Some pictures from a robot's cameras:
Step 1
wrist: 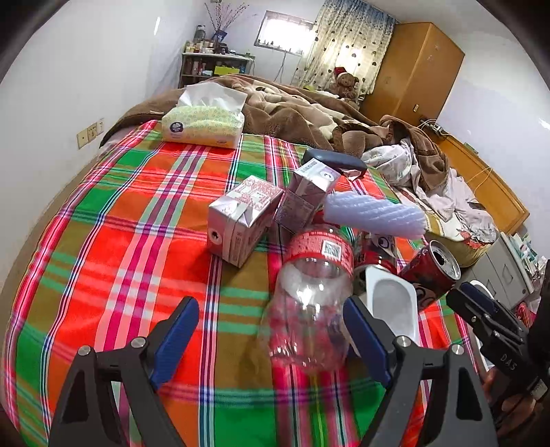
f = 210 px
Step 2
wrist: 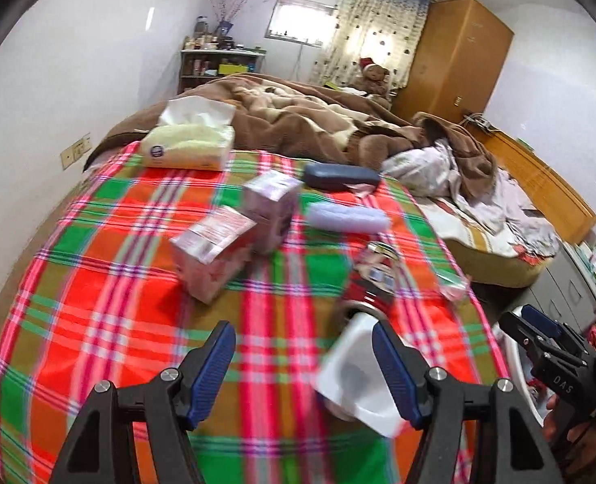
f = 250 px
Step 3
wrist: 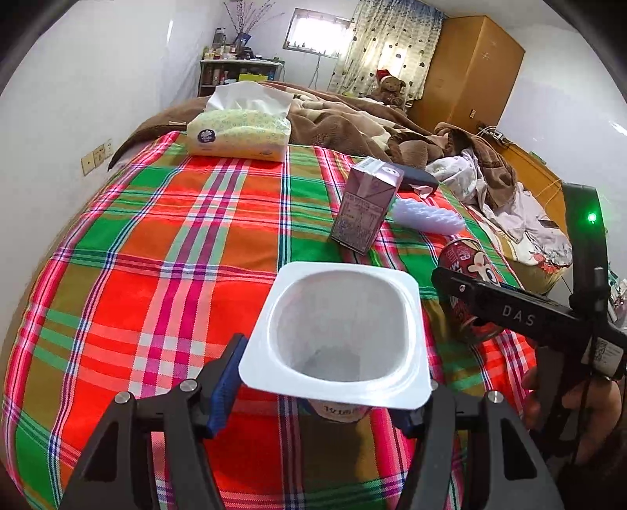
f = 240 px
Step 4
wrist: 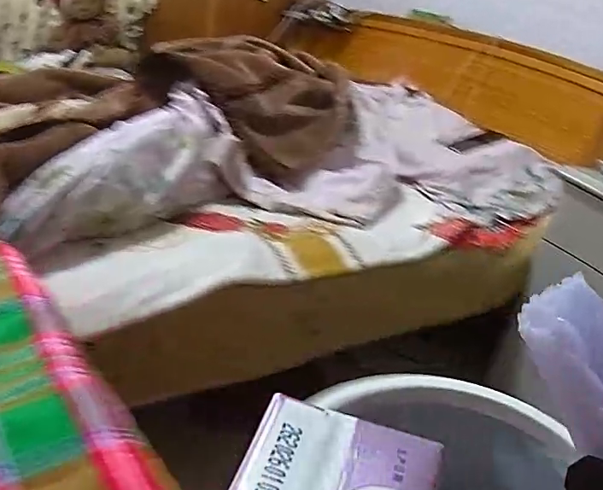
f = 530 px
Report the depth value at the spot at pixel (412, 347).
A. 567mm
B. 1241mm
B
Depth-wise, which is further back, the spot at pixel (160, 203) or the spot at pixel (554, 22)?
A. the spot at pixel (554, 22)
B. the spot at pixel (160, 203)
A
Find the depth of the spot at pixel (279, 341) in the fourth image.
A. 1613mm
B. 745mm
B
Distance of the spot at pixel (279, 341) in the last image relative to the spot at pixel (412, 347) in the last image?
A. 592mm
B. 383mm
A
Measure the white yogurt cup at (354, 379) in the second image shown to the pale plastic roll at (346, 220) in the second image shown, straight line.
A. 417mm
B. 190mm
B
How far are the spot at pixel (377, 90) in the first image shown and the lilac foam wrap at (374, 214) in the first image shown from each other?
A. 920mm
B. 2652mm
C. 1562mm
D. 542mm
B
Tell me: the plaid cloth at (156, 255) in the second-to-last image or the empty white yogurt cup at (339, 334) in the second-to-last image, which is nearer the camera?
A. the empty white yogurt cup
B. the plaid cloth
A
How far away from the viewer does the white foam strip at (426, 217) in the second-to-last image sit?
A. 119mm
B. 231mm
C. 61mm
B
